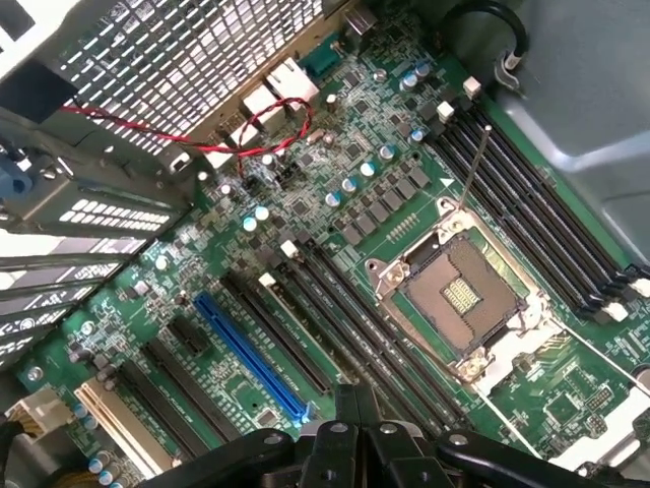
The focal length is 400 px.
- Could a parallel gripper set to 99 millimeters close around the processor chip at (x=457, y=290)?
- yep
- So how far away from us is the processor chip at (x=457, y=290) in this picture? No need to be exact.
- ~237 millimeters
